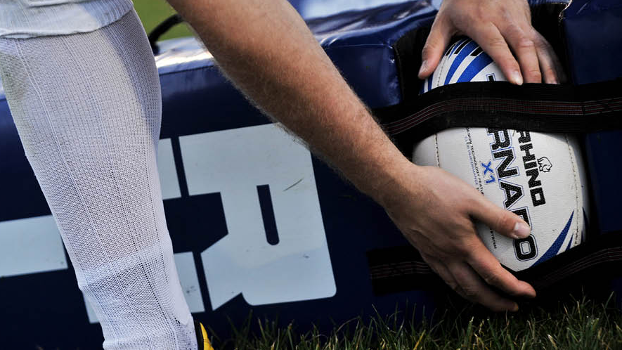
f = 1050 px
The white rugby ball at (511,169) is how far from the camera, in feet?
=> Approximately 3.9 feet.
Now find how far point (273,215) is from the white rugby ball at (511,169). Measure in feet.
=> About 1.0 feet apart.
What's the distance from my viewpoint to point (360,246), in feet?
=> About 4.3 feet.
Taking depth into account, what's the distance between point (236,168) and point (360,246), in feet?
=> roughly 0.6 feet
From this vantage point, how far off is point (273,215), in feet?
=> I'd say 4.4 feet.
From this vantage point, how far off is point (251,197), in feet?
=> Looks like 4.4 feet.
